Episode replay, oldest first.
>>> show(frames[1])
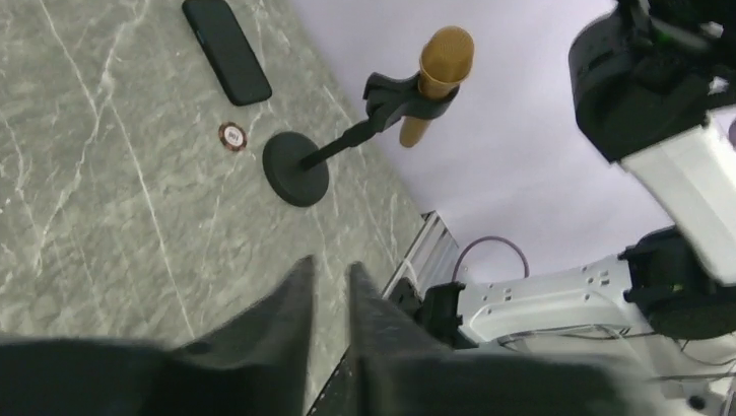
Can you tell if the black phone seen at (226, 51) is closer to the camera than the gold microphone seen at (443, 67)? no
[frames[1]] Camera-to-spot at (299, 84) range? about 27.0 inches
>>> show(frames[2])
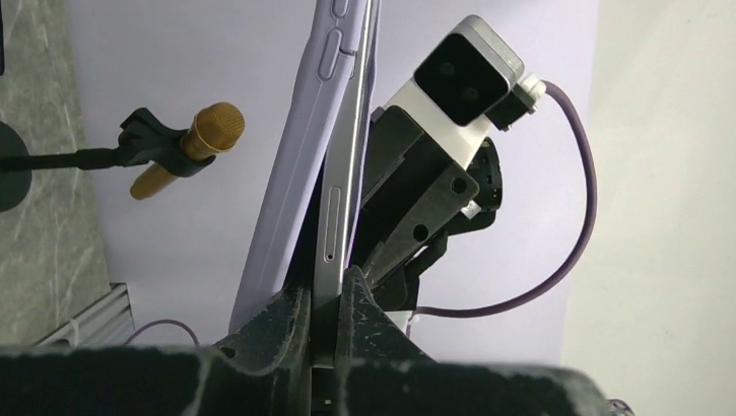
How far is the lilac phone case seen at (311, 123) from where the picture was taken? about 4.2 inches
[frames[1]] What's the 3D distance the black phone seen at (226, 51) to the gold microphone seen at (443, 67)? about 12.7 inches
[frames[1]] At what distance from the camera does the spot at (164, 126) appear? about 19.2 inches
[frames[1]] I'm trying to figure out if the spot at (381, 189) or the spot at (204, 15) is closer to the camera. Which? the spot at (204, 15)
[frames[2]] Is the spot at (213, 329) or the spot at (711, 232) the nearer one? the spot at (213, 329)
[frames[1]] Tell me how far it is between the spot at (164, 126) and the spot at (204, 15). about 7.0 inches
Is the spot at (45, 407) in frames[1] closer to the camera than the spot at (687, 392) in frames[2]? yes
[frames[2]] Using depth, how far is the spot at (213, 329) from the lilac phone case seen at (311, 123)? about 31.4 inches
